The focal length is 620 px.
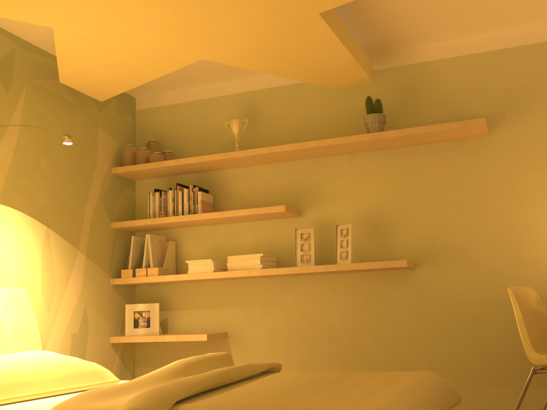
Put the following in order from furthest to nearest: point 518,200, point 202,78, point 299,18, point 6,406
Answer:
point 202,78, point 518,200, point 299,18, point 6,406

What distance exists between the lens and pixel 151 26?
124 inches

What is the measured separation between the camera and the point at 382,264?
3679 mm

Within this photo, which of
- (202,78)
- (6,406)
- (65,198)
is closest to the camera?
(6,406)

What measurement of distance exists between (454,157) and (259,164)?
1.34 m

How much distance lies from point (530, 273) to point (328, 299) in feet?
4.18

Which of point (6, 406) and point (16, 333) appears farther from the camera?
point (16, 333)

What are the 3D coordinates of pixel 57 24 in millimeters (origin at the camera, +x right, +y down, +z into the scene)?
(-1071, -895, 3091)

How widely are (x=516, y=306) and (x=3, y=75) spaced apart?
3.10m

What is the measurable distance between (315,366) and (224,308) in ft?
2.52

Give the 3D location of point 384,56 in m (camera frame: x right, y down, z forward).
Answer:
(0.76, -1.01, 4.18)

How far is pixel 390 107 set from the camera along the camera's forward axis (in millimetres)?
4109

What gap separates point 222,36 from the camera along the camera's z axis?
3.27 meters

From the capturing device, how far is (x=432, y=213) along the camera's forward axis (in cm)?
390

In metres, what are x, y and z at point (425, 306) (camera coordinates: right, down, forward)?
(0.96, 0.63, 3.84)

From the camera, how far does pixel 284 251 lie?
13.9 feet

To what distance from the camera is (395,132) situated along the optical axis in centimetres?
377

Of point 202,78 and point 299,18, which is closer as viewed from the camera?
point 299,18

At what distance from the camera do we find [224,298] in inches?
172

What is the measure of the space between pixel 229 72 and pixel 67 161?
1278 mm

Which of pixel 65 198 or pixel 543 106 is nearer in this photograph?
pixel 543 106

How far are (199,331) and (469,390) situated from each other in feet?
6.12

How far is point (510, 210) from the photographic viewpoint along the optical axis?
373cm
